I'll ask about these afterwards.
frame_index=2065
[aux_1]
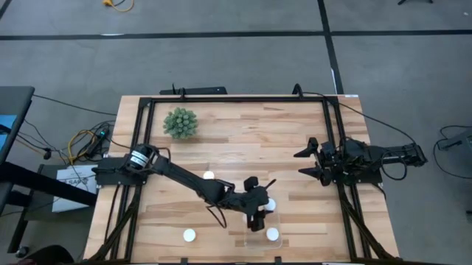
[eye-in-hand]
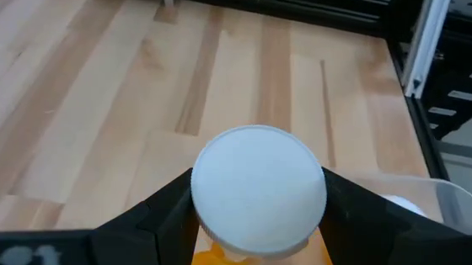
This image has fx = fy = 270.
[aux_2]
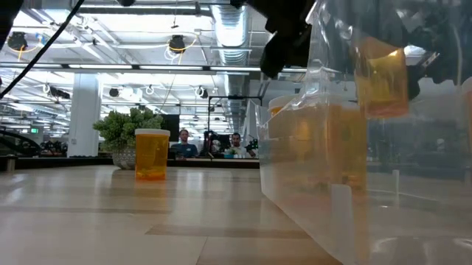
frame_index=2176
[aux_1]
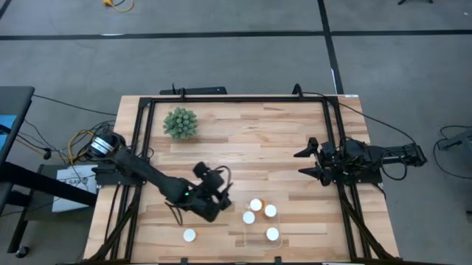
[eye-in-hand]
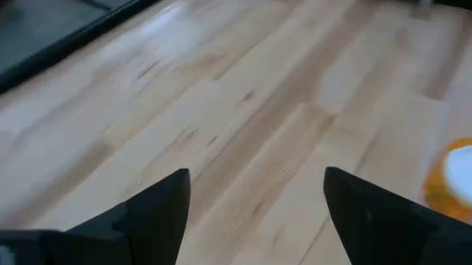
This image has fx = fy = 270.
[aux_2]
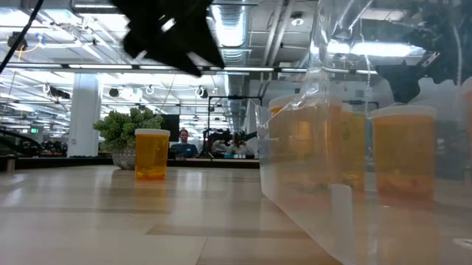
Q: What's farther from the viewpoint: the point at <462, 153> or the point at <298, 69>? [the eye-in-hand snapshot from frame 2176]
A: The point at <298, 69>
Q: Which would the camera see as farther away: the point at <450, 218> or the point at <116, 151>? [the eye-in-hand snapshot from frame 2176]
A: The point at <116, 151>
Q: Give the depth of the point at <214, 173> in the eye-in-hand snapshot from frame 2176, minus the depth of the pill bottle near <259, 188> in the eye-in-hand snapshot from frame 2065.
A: 19.0 cm
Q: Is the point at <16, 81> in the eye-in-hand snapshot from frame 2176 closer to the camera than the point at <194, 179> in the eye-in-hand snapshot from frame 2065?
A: Nope
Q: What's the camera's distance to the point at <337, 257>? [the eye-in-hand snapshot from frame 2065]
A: 8.4 cm
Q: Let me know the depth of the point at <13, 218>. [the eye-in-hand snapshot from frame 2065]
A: 19.5 cm
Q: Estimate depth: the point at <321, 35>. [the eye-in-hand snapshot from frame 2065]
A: 37.7 cm
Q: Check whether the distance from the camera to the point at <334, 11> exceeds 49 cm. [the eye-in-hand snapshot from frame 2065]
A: Nope
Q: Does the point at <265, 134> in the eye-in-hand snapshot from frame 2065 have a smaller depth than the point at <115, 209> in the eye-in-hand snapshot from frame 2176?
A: Nope
